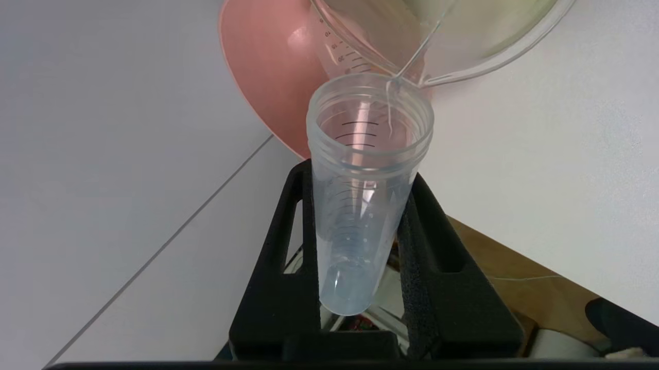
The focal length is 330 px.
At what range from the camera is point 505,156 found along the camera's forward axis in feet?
0.840

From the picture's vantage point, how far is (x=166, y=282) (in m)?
0.388

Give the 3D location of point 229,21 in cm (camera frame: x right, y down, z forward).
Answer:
(-6.1, -10.2, 20.9)

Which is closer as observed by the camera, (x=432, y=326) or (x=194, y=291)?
(x=432, y=326)

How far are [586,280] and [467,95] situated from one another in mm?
217

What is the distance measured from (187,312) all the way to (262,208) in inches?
6.90

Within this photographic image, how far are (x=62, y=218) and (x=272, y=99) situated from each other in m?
0.187

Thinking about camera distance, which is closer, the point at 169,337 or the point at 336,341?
the point at 336,341

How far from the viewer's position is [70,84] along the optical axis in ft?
0.714

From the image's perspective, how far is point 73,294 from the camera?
0.960ft

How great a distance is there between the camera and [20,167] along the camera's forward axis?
0.710 ft

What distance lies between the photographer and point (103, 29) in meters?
0.220

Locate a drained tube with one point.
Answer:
[362,195]

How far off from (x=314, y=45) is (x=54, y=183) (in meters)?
0.216

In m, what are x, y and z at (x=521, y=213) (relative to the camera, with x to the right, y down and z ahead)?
(0.172, 0.027, 0.291)

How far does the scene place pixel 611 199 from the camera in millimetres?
224

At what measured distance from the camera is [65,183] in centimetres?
24.4

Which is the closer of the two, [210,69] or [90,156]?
[90,156]
